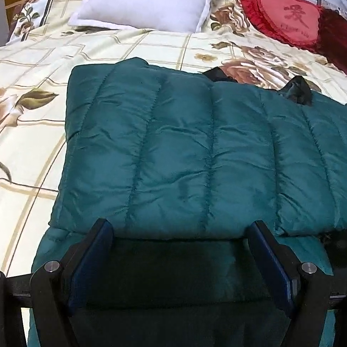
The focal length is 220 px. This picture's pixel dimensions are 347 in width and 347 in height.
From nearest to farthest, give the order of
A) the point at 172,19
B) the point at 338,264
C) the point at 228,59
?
1. the point at 338,264
2. the point at 228,59
3. the point at 172,19

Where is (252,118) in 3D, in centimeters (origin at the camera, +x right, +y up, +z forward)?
(6.3, 4.4, 16.5)

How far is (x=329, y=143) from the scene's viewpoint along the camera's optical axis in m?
0.16

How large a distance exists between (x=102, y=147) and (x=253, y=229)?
0.11 m

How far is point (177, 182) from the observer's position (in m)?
0.14

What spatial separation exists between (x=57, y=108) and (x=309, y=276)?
311 millimetres

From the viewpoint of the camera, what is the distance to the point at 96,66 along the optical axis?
190 millimetres

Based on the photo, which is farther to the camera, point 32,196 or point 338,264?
point 32,196

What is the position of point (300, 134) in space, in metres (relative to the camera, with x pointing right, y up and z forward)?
(0.107, 0.033, 0.161)

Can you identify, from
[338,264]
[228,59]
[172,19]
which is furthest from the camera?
[172,19]

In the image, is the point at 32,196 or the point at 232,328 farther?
the point at 32,196

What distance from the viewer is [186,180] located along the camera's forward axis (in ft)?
0.45

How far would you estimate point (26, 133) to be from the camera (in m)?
0.23

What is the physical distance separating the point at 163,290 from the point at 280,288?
2.62 inches

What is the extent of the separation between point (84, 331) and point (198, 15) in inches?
28.57

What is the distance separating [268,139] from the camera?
15.5cm

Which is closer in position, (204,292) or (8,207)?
(204,292)

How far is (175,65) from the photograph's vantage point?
0.36 metres

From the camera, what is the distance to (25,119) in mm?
241

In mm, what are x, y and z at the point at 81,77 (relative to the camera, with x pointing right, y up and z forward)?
(-89, 92, 183)

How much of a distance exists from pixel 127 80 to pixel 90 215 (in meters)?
0.12

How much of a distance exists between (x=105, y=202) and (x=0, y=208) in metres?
0.13

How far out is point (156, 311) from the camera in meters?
0.10
